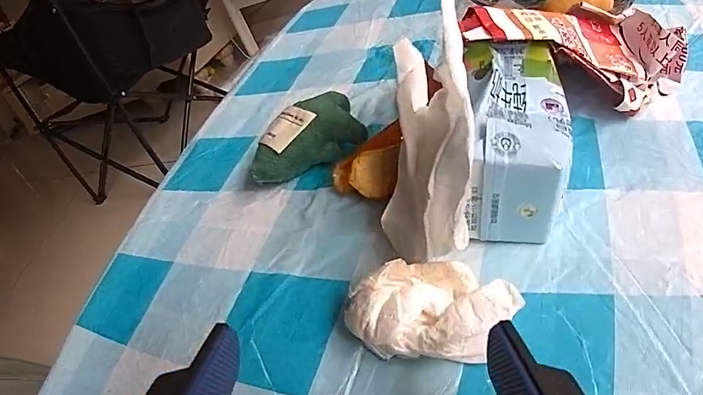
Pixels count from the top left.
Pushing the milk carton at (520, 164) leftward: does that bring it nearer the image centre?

Yes.

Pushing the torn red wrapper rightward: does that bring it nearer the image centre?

No.

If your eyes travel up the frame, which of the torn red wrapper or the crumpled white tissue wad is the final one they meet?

The torn red wrapper.

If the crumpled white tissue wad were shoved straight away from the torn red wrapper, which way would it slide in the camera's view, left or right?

Left.

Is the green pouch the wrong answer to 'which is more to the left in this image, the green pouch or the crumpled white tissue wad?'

No.

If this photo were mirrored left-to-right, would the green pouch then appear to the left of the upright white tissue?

No.

